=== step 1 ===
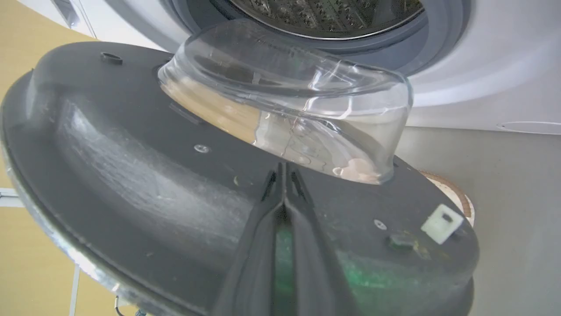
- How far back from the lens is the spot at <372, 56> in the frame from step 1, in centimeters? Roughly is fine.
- Roughly 32 centimetres from the viewpoint.
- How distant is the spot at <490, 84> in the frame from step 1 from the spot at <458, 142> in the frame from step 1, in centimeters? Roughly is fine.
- 33 centimetres or so.
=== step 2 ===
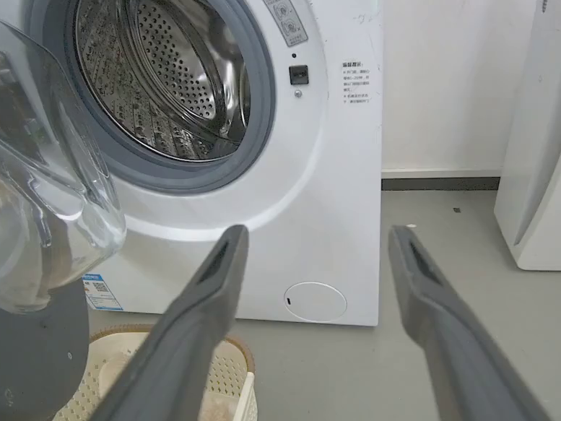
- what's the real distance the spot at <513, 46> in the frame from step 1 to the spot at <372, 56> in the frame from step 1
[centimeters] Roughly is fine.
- About 16 centimetres apart.
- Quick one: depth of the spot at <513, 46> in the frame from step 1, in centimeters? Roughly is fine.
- About 18 centimetres from the camera.
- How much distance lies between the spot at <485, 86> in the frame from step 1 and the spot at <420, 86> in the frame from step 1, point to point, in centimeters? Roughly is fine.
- approx 8 centimetres
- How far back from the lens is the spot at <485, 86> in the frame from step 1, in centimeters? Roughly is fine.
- 25 centimetres from the camera.
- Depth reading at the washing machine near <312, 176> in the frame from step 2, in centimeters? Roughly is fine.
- Somewhere near 48 centimetres.
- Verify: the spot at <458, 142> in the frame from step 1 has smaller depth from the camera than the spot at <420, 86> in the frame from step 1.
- No.
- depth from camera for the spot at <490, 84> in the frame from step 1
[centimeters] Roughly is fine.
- Approximately 25 centimetres.
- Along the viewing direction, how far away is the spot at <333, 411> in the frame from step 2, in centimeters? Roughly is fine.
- Close to 56 centimetres.
